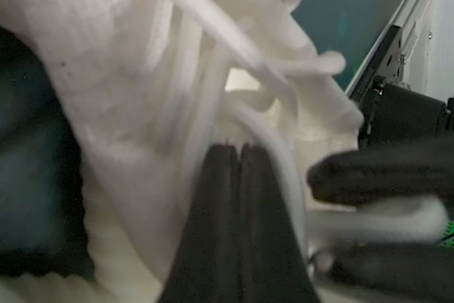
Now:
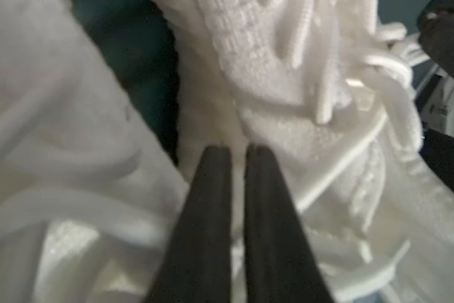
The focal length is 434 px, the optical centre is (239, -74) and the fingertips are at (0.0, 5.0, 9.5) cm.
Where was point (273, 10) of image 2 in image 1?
[147, 86]
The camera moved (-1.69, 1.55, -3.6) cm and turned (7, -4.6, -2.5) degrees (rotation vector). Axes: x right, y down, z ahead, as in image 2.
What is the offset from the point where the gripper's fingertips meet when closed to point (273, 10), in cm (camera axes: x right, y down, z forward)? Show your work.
Match in image 1: (147, 86)
Lens distortion: small
With the camera's turn undone = (147, 86) rotated by (-7, 4.6, 2.5) degrees = (171, 143)
Shift in y = 143 - 10 = 133 px
Pixels from centre = 143 - (-74) = 217 px
Depth = (focal length × move down - pixels from centre × move ahead) / shift = (434 × 1.55 - 217 × (-3.6)) / 133 = (672.7 - (-781.2)) / 133 = 1453.9 / 133 = 10.9 cm
Right of the camera = (x - centre x) × depth / focal length = (273 - 239) × 10.9 / 434 = 0.9 cm
Down from the camera = (y - centre y) × depth / focal length = (10 - (-74)) × 10.9 / 434 = 2.1 cm
Offset = (right, down, depth) - fingertips = (0.9, 2.1, 10.9) - (0.0, 5.0, 9.5) = (0.9, -2.9, 1.4) cm
Would the fingertips close on that exact spot? no
